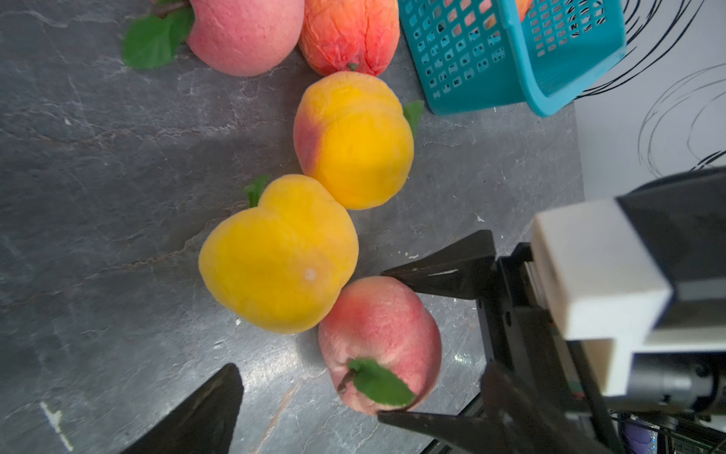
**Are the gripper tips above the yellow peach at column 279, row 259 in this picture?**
No.

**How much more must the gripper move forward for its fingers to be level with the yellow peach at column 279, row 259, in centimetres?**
2.7cm.

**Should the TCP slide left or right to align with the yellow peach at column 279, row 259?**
Left.

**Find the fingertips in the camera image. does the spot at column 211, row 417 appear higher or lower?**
Lower.

